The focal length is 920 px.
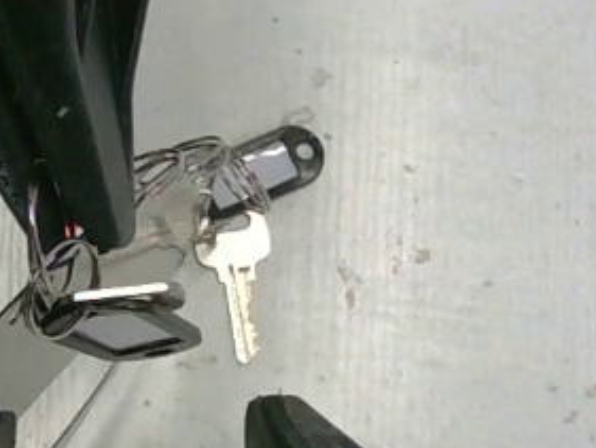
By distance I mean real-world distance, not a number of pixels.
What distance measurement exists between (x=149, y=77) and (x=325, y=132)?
6.4 cm

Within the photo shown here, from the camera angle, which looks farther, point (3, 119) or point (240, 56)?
point (240, 56)

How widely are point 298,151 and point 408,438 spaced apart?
10.3 cm

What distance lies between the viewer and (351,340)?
31.2 centimetres

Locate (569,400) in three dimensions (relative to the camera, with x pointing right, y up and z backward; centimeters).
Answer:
(8.7, -5.8, -31.6)

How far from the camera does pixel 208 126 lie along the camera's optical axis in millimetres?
323

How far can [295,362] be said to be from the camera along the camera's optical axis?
0.309 meters

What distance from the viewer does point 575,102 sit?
33.8cm

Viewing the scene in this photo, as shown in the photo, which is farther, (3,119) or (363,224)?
(363,224)

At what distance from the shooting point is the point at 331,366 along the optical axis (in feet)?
1.017

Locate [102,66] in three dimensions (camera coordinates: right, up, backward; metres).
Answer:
(-0.032, 0.026, -0.151)

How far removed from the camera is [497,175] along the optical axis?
0.330 m

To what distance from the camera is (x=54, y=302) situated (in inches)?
5.95

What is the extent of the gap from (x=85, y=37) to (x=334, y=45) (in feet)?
0.661

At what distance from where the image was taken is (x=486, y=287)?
0.321m

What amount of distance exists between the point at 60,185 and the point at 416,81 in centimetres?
20.8

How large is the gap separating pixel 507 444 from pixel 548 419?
16 millimetres

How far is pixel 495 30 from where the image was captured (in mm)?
341

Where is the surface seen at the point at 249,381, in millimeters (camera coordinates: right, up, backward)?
(-17, -52, -306)

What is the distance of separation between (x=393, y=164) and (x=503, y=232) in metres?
0.043
